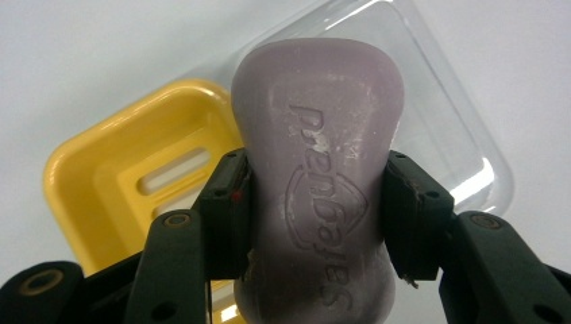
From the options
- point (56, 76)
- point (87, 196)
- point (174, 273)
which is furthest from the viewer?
point (56, 76)

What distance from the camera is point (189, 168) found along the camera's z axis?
151 millimetres

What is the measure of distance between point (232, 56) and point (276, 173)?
102 millimetres

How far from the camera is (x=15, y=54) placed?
0.535ft

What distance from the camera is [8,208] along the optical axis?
166 mm

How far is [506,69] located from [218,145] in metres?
0.154

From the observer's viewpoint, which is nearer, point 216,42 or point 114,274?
point 114,274

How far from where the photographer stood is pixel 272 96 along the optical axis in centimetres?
7.8

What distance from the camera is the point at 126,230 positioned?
0.147m

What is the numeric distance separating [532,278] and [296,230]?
4.7cm

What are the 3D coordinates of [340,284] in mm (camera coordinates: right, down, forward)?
(14, 31, 73)

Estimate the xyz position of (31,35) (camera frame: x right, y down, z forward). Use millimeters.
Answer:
(-141, -70, 162)

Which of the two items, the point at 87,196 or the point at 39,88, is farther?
the point at 39,88

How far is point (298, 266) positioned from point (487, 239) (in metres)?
0.042

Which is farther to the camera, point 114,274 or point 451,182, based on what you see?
point 451,182

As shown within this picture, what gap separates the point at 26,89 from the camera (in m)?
0.163

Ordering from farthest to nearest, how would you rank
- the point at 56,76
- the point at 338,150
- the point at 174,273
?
the point at 56,76 → the point at 338,150 → the point at 174,273

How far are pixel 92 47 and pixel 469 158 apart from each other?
212 millimetres

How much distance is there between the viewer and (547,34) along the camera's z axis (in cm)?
14.8

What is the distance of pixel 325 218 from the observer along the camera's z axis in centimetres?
7.4

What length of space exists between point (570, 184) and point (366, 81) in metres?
0.150

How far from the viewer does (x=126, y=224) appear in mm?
147

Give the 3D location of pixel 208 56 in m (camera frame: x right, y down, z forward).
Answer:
(-0.041, -0.057, 0.157)
